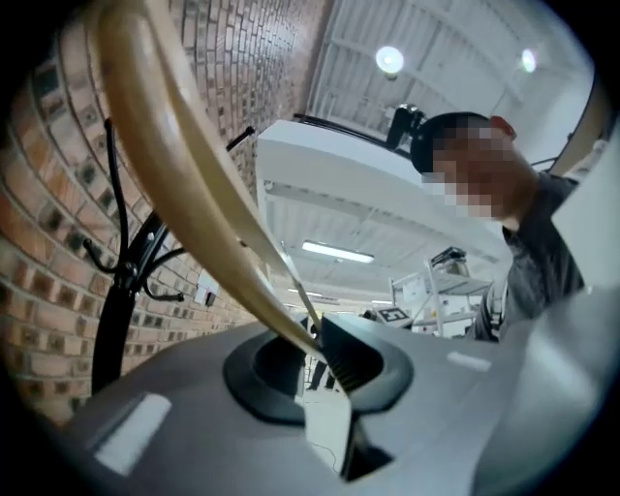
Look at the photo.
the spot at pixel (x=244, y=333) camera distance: 7.1 centimetres.
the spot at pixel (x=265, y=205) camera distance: 187.6 centimetres.
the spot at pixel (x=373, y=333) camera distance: 7.2 centimetres.
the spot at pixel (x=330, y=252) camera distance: 224.8 centimetres.
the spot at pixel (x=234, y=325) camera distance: 141.2 centimetres.
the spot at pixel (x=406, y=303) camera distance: 139.0 centimetres.
